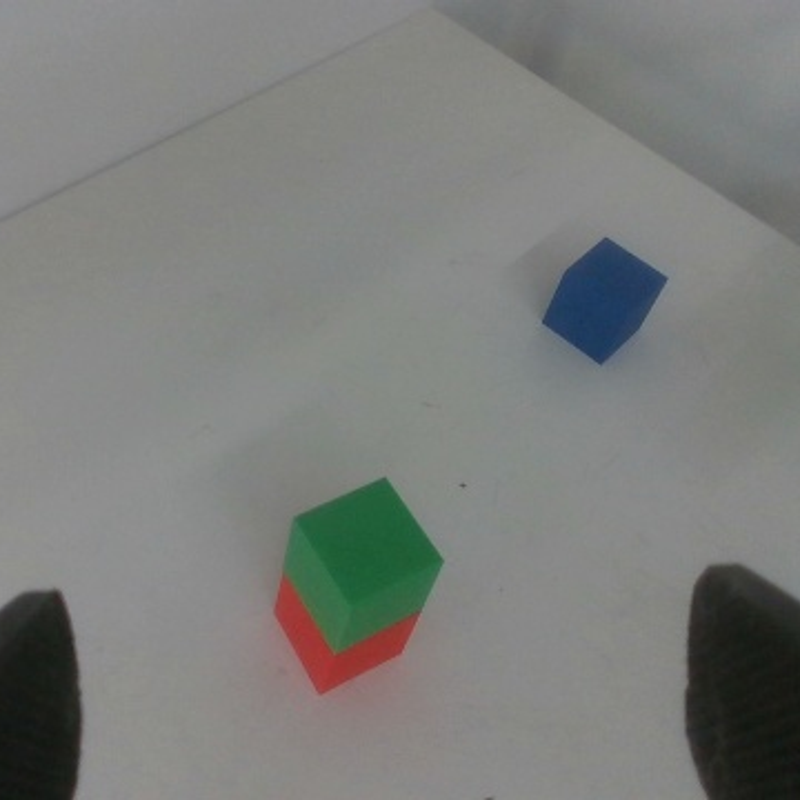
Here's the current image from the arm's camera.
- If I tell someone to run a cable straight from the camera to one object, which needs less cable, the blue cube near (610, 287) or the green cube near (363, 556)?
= the green cube
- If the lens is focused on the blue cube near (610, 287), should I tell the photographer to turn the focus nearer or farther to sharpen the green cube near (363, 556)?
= nearer
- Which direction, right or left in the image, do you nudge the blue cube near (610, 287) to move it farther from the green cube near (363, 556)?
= right
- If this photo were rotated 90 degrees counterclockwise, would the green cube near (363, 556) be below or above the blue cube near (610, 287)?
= below
